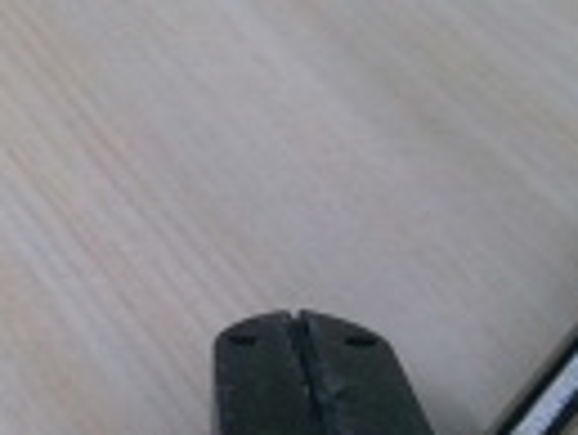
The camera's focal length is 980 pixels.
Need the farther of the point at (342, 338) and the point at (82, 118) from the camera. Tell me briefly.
The point at (82, 118).
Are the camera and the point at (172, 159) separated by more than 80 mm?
Yes.
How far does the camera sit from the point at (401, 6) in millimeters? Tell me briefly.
About 147 mm.
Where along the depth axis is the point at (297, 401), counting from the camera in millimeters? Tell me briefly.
Depth: 83 mm.
